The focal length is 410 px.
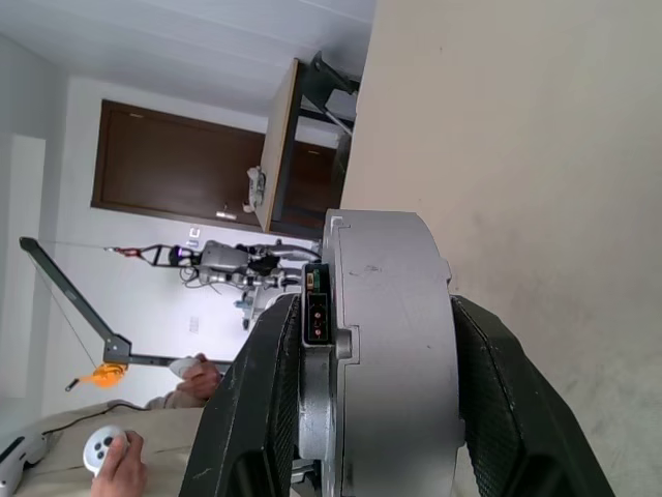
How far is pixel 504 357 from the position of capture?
0.233 feet

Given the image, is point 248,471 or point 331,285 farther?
point 331,285

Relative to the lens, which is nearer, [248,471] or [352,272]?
[248,471]

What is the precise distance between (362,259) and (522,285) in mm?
173

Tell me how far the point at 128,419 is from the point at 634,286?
0.940 m

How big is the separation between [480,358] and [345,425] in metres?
0.027

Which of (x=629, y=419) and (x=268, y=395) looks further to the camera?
(x=629, y=419)

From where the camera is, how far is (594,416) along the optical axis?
174 mm

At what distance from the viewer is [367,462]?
0.241 feet

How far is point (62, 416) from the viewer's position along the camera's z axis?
2.786ft

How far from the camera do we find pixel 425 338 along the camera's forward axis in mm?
78

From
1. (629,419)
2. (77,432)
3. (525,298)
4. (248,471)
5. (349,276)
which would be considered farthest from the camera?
(77,432)

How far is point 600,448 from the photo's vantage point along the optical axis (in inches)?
6.65

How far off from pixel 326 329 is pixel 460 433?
32 mm

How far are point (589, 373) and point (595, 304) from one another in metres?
0.030

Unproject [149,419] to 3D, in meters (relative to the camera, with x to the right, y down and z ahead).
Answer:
(-0.373, 0.364, 0.857)

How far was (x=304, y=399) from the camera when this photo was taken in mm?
86

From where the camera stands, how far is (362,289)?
0.271 feet

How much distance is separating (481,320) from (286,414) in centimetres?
4.2

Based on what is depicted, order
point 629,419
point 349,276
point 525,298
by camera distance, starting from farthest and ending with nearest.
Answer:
point 525,298
point 629,419
point 349,276

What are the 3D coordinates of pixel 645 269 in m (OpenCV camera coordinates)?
(0.130, 0.009, 0.165)

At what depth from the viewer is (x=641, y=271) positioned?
16.6 centimetres

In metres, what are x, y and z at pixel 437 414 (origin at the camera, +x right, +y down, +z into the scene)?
(0.020, 0.031, 0.074)
